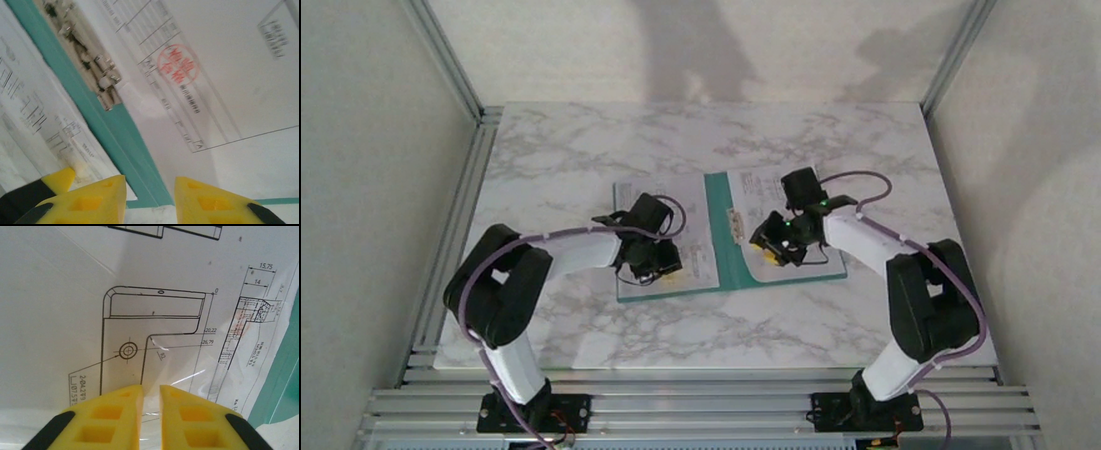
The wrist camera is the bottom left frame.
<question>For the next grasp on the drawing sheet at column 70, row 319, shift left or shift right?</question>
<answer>left</answer>
